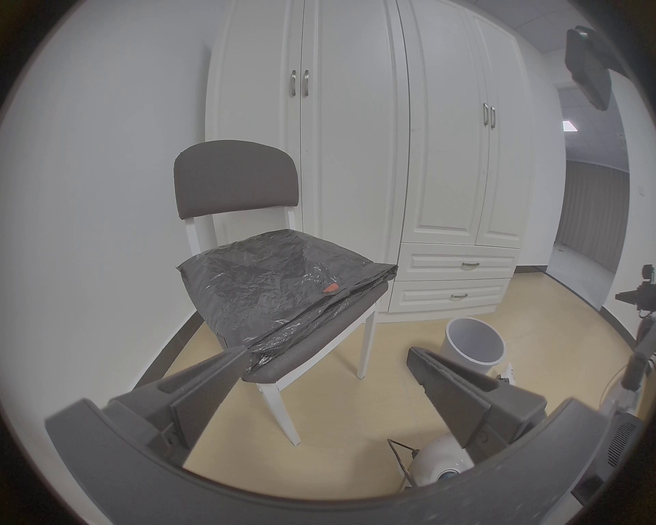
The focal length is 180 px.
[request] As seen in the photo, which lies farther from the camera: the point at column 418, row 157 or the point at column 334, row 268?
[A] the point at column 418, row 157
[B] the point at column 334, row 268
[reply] [A] the point at column 418, row 157
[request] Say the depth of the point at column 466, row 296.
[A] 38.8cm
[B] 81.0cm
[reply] [B] 81.0cm
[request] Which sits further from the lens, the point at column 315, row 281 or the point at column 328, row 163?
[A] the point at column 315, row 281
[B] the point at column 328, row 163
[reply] [B] the point at column 328, row 163
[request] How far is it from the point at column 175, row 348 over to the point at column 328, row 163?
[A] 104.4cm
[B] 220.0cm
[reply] [A] 104.4cm
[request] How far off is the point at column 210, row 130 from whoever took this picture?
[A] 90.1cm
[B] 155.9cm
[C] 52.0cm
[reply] [C] 52.0cm
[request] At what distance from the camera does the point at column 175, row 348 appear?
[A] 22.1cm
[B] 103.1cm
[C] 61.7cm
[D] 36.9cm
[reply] [C] 61.7cm
